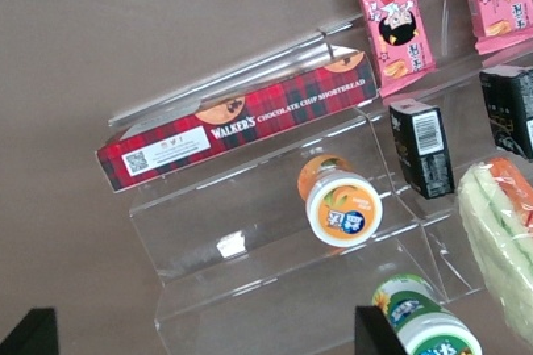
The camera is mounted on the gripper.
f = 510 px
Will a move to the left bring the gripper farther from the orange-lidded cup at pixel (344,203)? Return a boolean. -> true
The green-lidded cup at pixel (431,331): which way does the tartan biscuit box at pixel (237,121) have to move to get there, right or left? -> right
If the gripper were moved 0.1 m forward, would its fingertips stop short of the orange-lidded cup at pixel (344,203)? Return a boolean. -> true
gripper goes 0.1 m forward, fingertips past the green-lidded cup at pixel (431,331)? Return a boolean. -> false
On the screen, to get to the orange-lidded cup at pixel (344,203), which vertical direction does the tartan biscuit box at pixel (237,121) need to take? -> down
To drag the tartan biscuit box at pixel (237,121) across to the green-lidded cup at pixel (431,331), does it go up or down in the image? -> down
